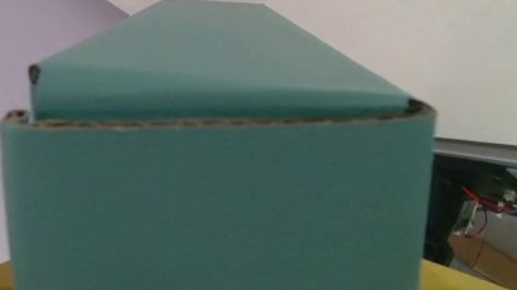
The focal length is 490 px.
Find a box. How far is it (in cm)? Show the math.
Position in the image: (216, 182)
Edges: (5, 191), (428, 191)
Size in pixels = 428 − 5 = 423 px
True size ≈ 4.3 cm
Depth = focal length × true size ÷ size in pixels = 490 × 4.3 ÷ 423 = 5.0 cm
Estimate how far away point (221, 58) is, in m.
0.06
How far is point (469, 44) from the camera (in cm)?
28.0
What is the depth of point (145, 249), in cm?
4.9
